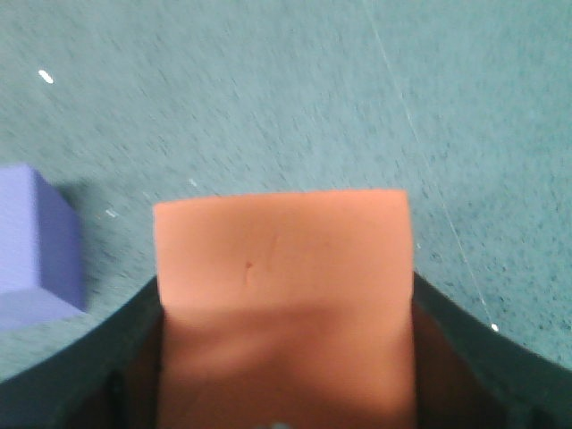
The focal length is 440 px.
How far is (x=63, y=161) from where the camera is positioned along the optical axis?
0.920 feet

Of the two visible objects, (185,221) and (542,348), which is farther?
(542,348)

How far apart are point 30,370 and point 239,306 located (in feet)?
0.124

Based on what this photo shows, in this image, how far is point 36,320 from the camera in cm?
23.2

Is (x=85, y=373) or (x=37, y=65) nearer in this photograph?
(x=85, y=373)

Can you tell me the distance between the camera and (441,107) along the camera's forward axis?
32.0cm

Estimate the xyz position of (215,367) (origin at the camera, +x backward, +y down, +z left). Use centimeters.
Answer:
(-9.0, 3.5, 1.5)

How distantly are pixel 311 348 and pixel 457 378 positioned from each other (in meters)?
0.028

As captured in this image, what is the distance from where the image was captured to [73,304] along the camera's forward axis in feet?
0.743

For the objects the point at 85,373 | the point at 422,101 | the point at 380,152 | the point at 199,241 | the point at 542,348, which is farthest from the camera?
the point at 422,101

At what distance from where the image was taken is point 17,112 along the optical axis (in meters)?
0.295

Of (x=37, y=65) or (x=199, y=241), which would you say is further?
(x=37, y=65)

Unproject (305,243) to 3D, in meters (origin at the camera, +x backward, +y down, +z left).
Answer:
(-0.094, 0.011, -0.004)

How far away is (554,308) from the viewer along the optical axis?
25.9 centimetres

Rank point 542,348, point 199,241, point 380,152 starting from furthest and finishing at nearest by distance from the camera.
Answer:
point 380,152, point 542,348, point 199,241

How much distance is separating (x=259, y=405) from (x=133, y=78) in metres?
0.278

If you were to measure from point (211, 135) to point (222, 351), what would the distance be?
0.733 ft

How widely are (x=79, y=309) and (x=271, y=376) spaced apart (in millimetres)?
180

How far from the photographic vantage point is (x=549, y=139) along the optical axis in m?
0.313

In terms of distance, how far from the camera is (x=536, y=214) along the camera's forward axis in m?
0.286

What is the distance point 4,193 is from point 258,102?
0.168 meters

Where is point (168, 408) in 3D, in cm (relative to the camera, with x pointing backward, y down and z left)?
(-9.0, 4.4, 2.4)

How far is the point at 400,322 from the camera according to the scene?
0.093 metres
